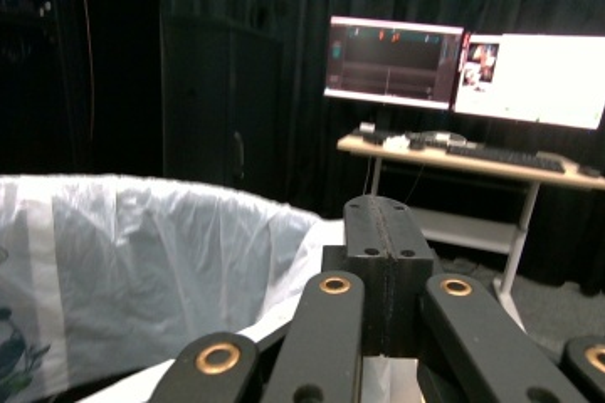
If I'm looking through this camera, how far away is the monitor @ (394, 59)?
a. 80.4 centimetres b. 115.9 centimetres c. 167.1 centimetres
c.
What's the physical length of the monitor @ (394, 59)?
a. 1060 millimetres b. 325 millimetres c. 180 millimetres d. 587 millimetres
d.
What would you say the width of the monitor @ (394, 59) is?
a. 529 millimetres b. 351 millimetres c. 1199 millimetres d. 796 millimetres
b.
